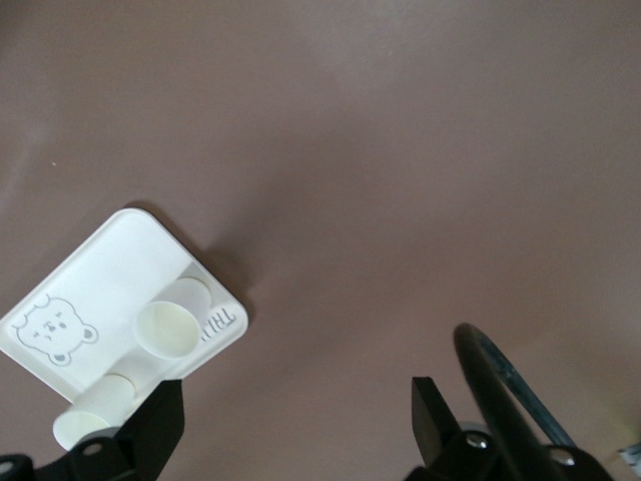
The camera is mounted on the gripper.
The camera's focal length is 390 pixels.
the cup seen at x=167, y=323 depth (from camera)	17 inches
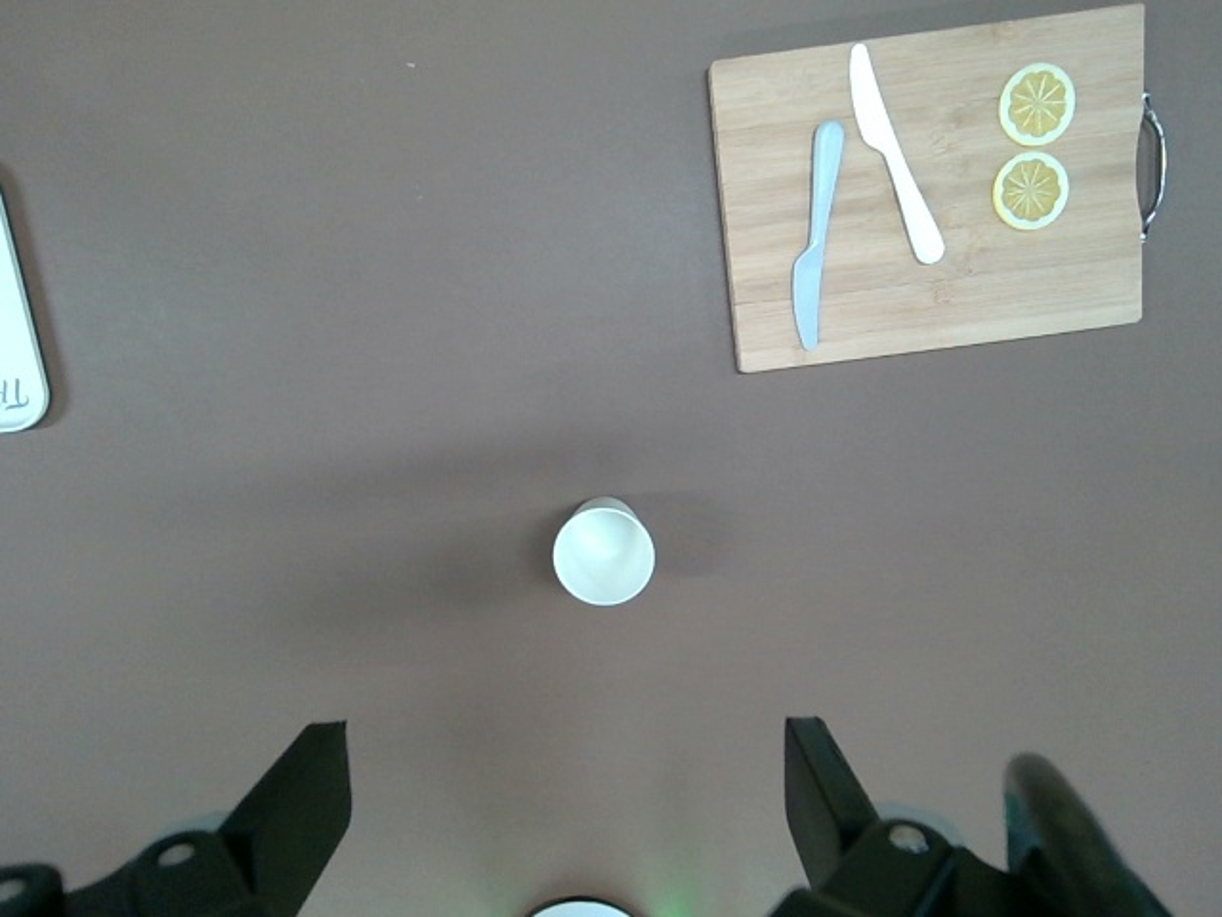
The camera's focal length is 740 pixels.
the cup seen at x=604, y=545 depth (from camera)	22 inches
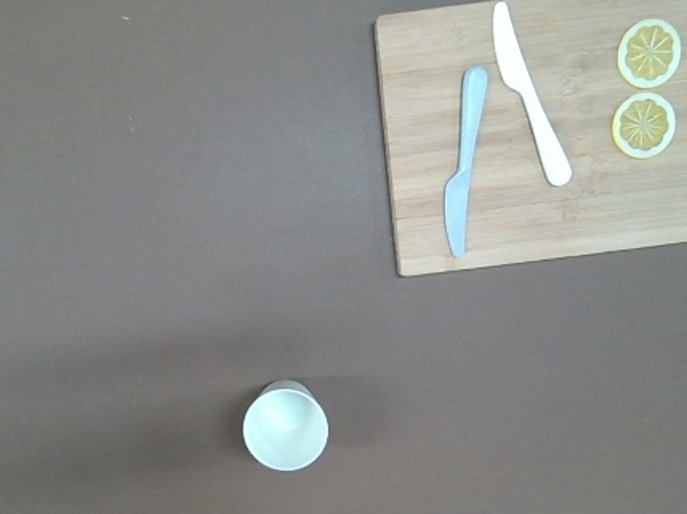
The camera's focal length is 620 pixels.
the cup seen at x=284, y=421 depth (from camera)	22 inches
